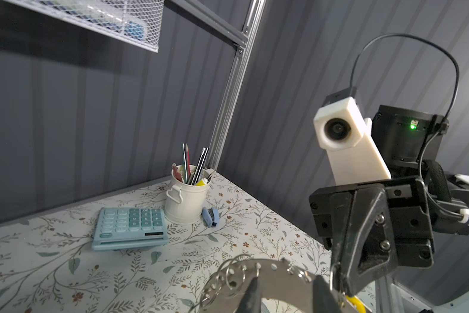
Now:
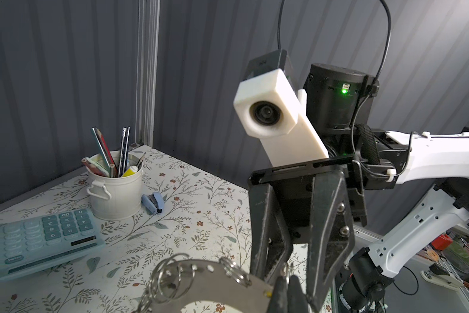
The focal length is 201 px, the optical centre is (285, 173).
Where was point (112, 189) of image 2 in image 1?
[184, 194]
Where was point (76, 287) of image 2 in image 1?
[139, 273]
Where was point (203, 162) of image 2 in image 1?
[255, 190]
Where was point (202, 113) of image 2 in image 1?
[263, 147]
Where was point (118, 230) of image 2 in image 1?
[179, 233]
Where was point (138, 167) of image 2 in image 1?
[207, 181]
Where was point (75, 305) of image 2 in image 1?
[135, 289]
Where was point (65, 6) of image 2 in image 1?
[189, 59]
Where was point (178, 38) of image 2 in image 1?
[256, 86]
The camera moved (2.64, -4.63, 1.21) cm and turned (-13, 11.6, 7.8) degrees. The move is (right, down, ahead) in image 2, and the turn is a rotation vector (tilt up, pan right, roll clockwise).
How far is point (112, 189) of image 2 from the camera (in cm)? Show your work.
Match in image 1: (184, 194)
Lens distortion: small
With the camera's turn undone = (184, 194) rotated by (13, -11.6, -7.8) degrees = (129, 166)
Shift in y = 166 - 189 = -23 px
Pixels from centre = 166 - 173 = -7 px
Depth = (focal length * move down - pixels from centre * move ahead) / shift = (201 * (-4.63) - (-7) * 1.21) / (-23) = (-930.63 - (-8.47)) / (-23) = -922.16 / (-23) = 40.1 cm
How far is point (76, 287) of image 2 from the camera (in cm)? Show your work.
Match in image 1: (139, 273)
Lens distortion: small, but non-square pixels can throw off triangulation
Estimated depth ~ 33.9 cm
